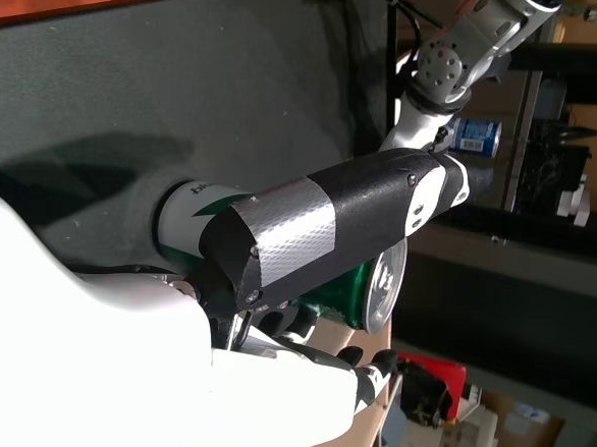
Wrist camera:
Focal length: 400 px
| point [463, 50] z distance from camera (cm) | 32.4 |
| camera distance point [342, 26] minus point [188, 228] (cm) | 15.6 |
| sensor-to-point [285, 31] distance (cm) | 29.5 |
| point [314, 36] distance from lens (cm) | 33.1 |
| est. distance point [463, 50] to point [285, 31] (cm) | 14.8 |
| point [460, 428] depth (from camera) (cm) | 375.4 |
